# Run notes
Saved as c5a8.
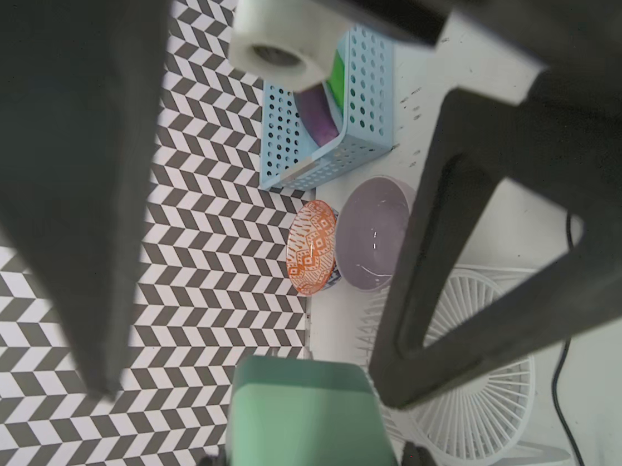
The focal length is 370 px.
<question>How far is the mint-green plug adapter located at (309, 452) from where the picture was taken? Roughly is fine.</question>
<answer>77 mm</answer>
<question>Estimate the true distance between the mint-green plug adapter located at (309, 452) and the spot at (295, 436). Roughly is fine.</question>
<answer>4 mm</answer>
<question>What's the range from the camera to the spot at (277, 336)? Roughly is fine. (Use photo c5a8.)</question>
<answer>568 mm</answer>
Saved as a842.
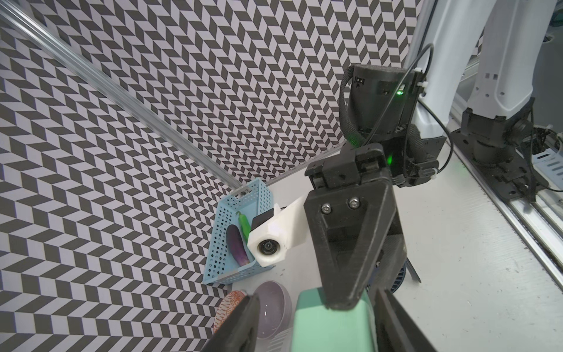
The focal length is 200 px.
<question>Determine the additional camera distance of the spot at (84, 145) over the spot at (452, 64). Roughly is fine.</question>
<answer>237 mm</answer>
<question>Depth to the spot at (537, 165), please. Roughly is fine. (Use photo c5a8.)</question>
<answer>80 mm</answer>
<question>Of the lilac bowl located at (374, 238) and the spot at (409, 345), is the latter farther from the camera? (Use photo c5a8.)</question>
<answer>no</answer>
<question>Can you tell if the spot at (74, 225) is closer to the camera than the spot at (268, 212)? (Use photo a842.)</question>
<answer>no</answer>
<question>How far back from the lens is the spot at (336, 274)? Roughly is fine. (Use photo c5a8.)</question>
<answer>497 mm</answer>
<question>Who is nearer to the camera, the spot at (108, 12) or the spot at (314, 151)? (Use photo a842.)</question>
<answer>the spot at (108, 12)</answer>
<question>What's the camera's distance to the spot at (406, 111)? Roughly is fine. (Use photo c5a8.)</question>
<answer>448 mm</answer>
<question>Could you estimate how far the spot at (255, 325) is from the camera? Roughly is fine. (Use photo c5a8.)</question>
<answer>550 mm</answer>
